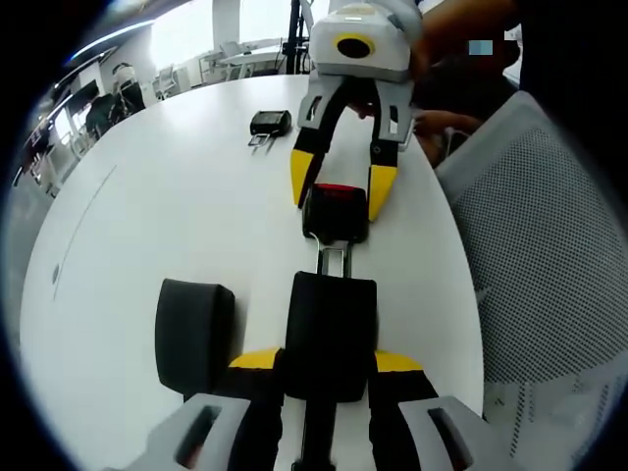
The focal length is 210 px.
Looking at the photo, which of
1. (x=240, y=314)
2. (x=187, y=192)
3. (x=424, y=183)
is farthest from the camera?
(x=424, y=183)

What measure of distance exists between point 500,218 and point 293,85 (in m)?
0.483

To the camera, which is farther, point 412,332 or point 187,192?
point 187,192

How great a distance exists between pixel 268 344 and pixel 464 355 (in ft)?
0.483

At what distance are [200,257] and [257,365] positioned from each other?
0.334 feet

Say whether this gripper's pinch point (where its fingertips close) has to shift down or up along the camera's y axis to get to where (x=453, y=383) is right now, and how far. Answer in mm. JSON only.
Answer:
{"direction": "down", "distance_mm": 40}

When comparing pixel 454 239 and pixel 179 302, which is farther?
pixel 454 239

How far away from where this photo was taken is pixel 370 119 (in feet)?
0.933

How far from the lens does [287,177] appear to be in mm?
195

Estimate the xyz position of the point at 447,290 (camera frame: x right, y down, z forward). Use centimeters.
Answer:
(10.2, 3.2, 14.8)

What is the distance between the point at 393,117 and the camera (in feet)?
0.457

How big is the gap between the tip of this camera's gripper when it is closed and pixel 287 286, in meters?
0.052

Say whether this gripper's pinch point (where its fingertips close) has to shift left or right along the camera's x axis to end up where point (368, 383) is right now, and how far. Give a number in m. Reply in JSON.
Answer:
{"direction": "right", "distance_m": 0.019}

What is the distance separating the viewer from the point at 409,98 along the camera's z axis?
0.128 m

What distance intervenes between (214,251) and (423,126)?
0.804 metres

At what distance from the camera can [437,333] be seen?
13.1cm

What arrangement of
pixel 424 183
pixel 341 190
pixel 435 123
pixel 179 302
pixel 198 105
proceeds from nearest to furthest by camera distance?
pixel 179 302 → pixel 341 190 → pixel 424 183 → pixel 198 105 → pixel 435 123

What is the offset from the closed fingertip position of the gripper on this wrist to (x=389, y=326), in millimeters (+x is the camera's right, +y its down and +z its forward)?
(41, -7, 17)

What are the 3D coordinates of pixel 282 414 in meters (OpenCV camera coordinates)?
(-0.026, 0.100, 0.098)

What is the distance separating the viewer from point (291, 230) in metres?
0.164

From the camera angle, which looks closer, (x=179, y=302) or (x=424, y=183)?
(x=179, y=302)

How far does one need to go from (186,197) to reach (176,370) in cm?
16.4

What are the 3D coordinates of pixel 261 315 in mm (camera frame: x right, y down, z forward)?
(-41, 42, 129)

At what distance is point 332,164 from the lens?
0.686ft

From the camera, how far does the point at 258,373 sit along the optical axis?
0.080 m

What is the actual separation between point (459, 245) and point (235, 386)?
0.208 metres

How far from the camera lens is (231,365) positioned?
0.084 meters
